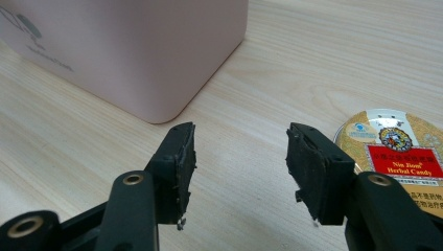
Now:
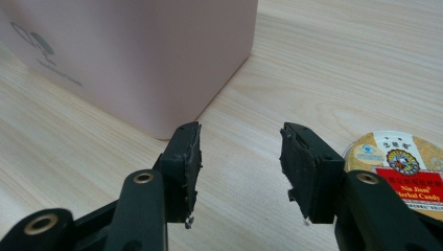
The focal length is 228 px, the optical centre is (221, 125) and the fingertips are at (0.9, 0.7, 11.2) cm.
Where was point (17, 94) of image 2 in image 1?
[9, 83]
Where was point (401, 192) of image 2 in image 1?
[393, 169]
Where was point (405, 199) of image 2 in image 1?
[397, 175]
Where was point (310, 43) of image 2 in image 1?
[305, 27]
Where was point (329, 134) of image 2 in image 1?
[323, 115]
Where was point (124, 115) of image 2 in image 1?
[116, 100]
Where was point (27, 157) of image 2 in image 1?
[20, 143]
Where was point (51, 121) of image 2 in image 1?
[44, 108]
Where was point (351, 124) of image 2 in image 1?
[345, 106]
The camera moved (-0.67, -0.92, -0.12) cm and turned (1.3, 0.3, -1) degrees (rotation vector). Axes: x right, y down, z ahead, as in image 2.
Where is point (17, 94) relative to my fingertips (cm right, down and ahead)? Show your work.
In image 1: (9, 83)
Lens distortion: small
Corrected for the turn = (9, 83) rotated by (-1.3, -0.3, 1) degrees = (8, 84)
Disparity in y = 84 − 94 = -10 px
Pixels from centre = 84 − 125 = -41 px
Depth = (focal length × move down − pixels from centre × move ahead) ÷ disparity = (228 × (-0.92) − (-41) × (-0.12)) ÷ (-10) = (-209.76 − 4.92) ÷ (-10) = -214.68 ÷ (-10) = 21.5 cm
Right of the camera ≈ -19.4 cm
Down from the camera ≈ -2.9 cm
From the fingertips = (right, down, depth) − fingertips = (-19.4, -2.9, 21.5) − (0.9, 0.7, 11.2) = (-20.3, -3.6, 10.3) cm
Between the fingers? no
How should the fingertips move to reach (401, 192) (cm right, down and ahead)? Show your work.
In image 1: (393, 169)
Lens distortion: small
Corrected for the turn = (393, 169) rotated by (-1.3, -0.3, 1) degrees = (391, 177)
Disparity in y = 177 − 192 = -15 px
Pixels from centre = 177 − 125 = 52 px
Depth = (focal length × move down − pixels from centre × move ahead) ÷ disparity = (228 × (-0.92) − 52 × (-0.12)) ÷ (-15) = (-209.76 − (-6.24)) ÷ (-15) = -203.52 ÷ (-15) = 13.6 cm
Right of the camera ≈ 10.9 cm
Down from the camera ≈ 4.1 cm
From the fingertips = (right, down, depth) − fingertips = (10.9, 4.1, 13.6) − (0.9, 0.7, 11.2) = (10.0, 3.4, 2.4) cm
Between the fingers? no
